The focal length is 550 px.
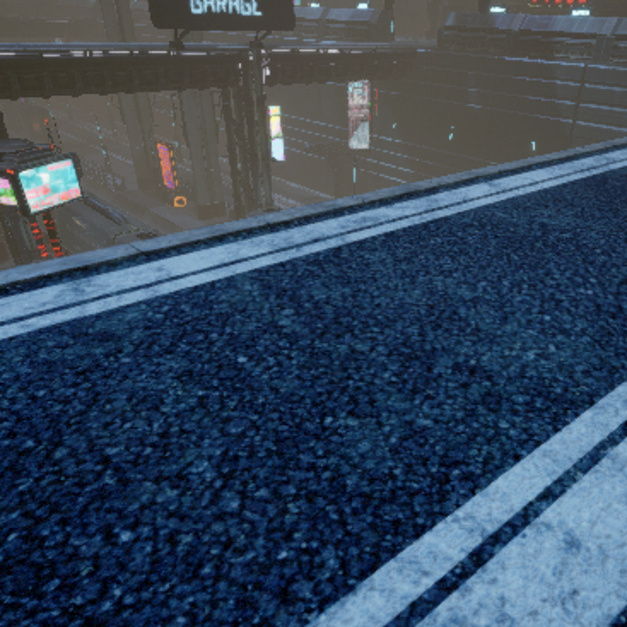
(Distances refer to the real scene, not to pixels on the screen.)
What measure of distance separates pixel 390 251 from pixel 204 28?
2788 centimetres

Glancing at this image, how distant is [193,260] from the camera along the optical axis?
4.76 m

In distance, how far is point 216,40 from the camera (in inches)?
2377

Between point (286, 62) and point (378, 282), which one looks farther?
point (286, 62)

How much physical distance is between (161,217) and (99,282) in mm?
44713

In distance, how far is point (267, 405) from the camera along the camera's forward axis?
2883 millimetres

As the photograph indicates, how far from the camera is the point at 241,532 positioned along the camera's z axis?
2.12 m

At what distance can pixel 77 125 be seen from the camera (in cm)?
8414

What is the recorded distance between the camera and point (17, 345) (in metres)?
3.54

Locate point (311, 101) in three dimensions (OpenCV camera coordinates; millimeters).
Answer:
(305, -17880, 51360)

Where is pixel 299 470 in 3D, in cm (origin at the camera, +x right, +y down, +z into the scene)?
(-5, 72, 242)

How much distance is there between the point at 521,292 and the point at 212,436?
261 centimetres

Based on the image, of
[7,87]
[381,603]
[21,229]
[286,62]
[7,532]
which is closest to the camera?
[381,603]

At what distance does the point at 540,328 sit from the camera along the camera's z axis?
140 inches

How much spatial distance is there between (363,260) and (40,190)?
747 inches

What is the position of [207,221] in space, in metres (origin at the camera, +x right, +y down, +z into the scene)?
(-7.96, -6.80, 46.13)

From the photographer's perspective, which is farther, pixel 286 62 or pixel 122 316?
pixel 286 62

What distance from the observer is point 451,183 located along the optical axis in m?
6.99

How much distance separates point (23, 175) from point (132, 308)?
729 inches

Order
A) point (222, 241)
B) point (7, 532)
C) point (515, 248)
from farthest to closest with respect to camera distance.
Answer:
point (222, 241)
point (515, 248)
point (7, 532)

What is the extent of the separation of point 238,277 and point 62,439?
202 centimetres

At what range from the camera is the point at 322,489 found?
7.56ft

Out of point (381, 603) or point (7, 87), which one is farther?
point (7, 87)
